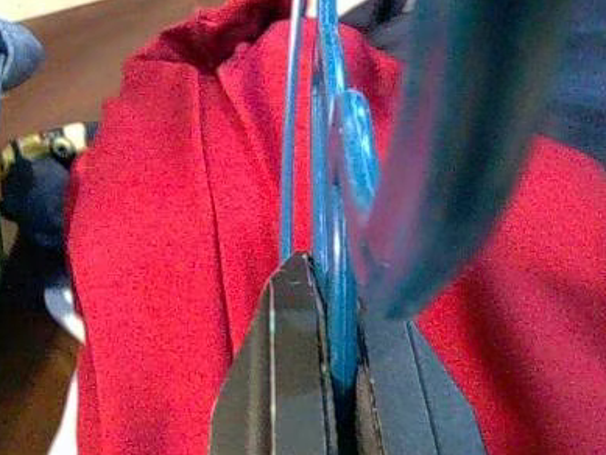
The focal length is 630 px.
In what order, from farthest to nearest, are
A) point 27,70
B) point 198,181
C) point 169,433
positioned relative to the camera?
point 27,70
point 198,181
point 169,433

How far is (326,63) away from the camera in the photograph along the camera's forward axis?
0.10 m

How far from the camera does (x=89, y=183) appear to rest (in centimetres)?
24.7

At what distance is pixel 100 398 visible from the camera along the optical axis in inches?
6.84

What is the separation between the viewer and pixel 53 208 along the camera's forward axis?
0.28 meters

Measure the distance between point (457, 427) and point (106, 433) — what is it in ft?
0.39

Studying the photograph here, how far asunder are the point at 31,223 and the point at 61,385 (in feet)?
0.25

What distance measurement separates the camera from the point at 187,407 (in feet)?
0.55

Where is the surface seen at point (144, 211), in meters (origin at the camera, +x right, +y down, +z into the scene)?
(-0.057, -0.006, 0.224)

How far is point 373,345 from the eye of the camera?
0.253 ft

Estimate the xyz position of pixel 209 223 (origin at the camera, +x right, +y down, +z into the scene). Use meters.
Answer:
(-0.031, -0.001, 0.209)

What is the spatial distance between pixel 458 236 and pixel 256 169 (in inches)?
6.81

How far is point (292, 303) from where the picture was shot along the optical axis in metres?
0.08

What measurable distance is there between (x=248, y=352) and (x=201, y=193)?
5.85 inches

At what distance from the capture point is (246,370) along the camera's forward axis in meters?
0.07

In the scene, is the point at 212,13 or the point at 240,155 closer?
the point at 240,155

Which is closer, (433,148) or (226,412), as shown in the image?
(433,148)

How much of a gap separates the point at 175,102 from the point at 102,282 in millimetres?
106

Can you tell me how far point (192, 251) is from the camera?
0.666 feet

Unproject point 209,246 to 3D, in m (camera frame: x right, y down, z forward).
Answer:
(-0.030, 0.006, 0.202)

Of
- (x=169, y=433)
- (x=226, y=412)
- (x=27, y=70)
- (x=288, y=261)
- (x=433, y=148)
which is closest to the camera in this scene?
(x=433, y=148)

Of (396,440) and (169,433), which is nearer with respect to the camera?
(396,440)

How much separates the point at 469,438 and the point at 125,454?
11.5 cm
